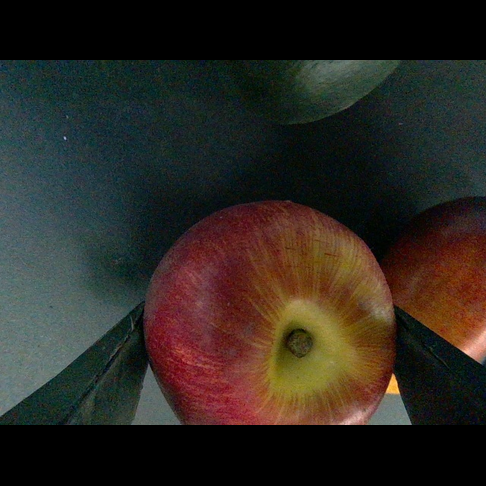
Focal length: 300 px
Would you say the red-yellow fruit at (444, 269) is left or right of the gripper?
Right!

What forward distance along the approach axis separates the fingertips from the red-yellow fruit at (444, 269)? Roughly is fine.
Estimated 0.02 meters.

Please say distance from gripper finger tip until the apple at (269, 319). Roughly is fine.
The gap is 0.03 meters.

